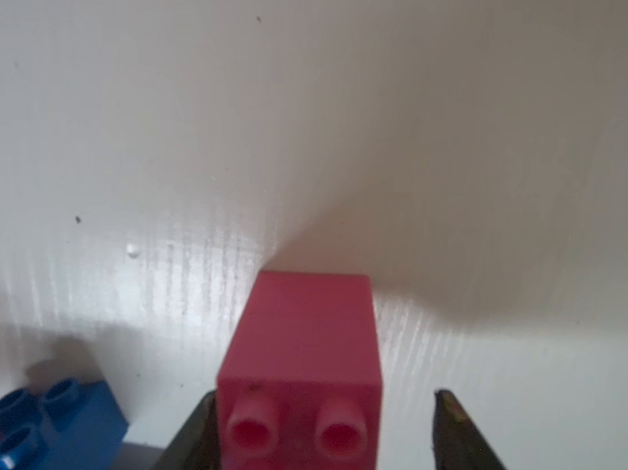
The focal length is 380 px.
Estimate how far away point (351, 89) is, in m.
0.09
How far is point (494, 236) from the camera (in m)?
0.10
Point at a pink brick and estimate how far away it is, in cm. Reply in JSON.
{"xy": [302, 333], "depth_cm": 8.3}
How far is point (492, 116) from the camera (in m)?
0.10
